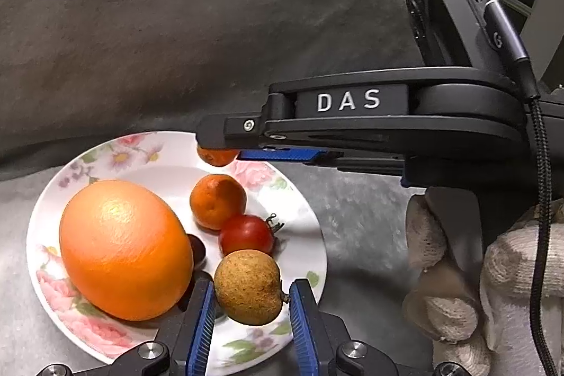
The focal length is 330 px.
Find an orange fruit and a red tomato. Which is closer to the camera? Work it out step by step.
Orange fruit: at (125, 245), depth ~ 12.9 cm
Red tomato: at (242, 231), depth ~ 19.1 cm
Compare the depths: 12.9 < 19.1
Closer: orange fruit
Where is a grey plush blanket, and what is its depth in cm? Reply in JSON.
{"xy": [27, 35], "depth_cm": 14.3}
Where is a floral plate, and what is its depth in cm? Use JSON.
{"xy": [163, 162], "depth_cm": 23.2}
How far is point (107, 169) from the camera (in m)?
0.210
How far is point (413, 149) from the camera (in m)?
0.099
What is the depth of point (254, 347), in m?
0.146
